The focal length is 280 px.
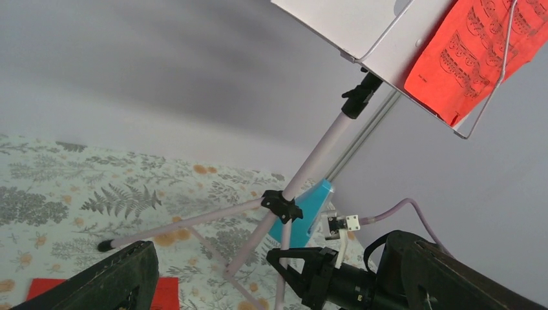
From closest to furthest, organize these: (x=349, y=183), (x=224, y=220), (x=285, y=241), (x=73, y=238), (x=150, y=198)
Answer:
(x=285, y=241)
(x=73, y=238)
(x=150, y=198)
(x=224, y=220)
(x=349, y=183)

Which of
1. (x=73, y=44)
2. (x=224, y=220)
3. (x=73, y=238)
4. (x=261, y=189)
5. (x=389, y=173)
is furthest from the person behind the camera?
(x=389, y=173)

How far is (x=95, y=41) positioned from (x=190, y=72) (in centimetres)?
18.9

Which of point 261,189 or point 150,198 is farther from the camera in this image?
point 261,189

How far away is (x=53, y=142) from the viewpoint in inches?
24.18

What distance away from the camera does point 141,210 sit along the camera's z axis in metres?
0.59

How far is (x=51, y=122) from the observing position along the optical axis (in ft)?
1.94

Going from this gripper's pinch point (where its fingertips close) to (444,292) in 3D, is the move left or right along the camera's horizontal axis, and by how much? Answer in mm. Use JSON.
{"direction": "right", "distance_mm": 41}

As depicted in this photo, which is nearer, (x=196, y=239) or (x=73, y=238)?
(x=73, y=238)

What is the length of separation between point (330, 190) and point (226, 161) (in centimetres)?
35.3

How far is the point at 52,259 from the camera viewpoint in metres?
0.44

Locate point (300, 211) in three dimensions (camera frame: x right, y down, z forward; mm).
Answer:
(41, 91, 446)

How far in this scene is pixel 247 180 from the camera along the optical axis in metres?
0.88

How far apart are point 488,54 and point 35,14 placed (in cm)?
67.8

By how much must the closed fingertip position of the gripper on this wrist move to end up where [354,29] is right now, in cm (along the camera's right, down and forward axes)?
(6.8, -14.5, 15.0)

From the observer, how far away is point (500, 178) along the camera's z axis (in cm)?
71.9

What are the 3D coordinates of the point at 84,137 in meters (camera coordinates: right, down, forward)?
(-0.441, -0.039, 0.640)

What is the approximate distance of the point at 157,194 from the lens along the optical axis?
65.0cm

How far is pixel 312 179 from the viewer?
111.9cm

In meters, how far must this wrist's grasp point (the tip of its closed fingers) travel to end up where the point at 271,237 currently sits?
0.66

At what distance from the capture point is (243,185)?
33.57 inches

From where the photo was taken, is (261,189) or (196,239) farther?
(261,189)

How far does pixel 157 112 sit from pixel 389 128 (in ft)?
2.46

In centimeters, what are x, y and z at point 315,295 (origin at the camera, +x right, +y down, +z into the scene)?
(5.3, 18.4, 36.3)

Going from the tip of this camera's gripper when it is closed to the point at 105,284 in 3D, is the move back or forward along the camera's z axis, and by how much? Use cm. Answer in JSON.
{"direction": "back", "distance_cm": 2.7}

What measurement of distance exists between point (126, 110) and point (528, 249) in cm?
100.1

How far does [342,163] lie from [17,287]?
3.128 ft
